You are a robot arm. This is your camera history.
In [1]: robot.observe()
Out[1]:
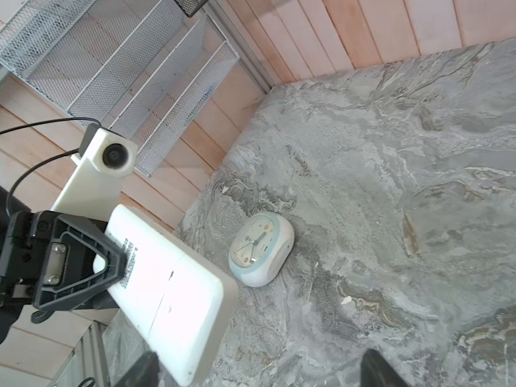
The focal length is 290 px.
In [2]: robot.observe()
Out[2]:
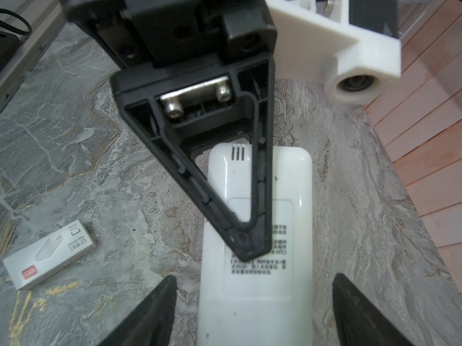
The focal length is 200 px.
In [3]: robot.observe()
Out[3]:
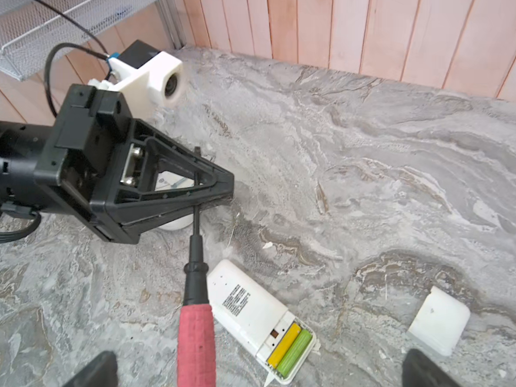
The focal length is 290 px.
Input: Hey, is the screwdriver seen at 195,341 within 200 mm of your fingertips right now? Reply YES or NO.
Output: YES.
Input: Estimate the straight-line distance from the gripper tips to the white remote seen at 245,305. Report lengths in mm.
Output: 212
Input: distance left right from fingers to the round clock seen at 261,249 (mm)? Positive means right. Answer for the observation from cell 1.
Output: 9
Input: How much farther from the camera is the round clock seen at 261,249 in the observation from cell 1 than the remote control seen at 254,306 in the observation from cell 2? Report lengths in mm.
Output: 317
